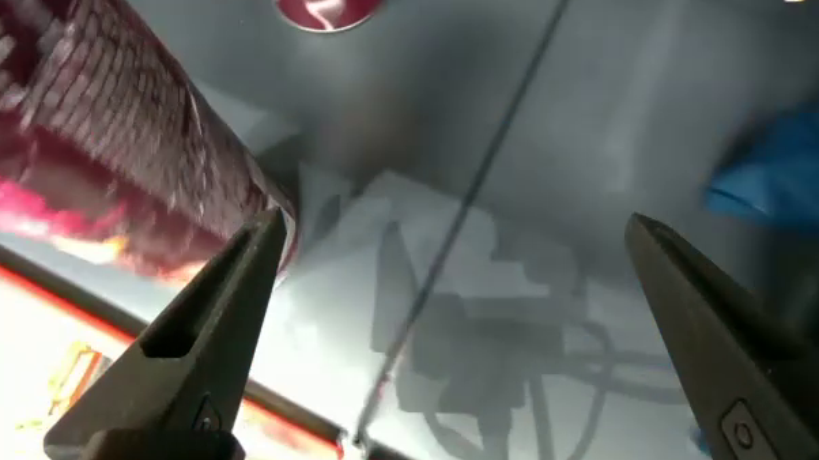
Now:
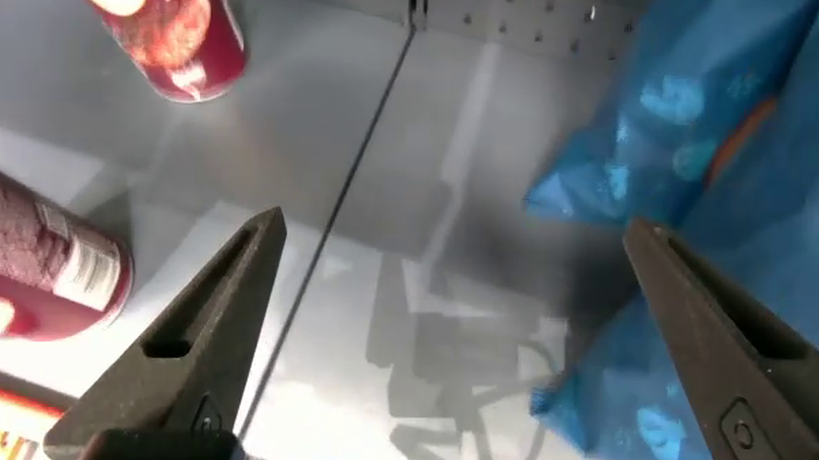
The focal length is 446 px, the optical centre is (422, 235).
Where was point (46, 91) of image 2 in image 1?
[205, 18]
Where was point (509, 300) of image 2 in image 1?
hidden
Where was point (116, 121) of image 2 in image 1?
[272, 56]
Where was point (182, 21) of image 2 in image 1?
out of view
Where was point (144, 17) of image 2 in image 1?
out of view
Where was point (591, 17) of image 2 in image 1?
out of view
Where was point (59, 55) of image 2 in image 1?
out of view
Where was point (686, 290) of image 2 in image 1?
on the gripper
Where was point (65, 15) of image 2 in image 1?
out of view
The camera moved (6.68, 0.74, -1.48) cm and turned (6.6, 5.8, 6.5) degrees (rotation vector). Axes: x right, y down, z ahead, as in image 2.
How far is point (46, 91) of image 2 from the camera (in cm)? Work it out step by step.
Match in image 1: (205, 18)
Lens distortion: small
Without the rotation = (205, 18) rotated by (-6.6, -5.8, -6.5) degrees = (137, 96)
Shift in x = 137 - 46 = 91 px
Pixels from centre = 137 - 422 = -285 px
Depth = (focal length × move right - pixels from centre × move ahead) / shift = (446 × 6.68 - (-285) × (-1.48)) / 91 = (2979.28 - 421.8) / 91 = 2557.48 / 91 = 28.1 cm
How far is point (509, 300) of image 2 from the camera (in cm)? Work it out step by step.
Match in image 1: hidden, so can't triangulate
Depth ≈ 24.7 cm
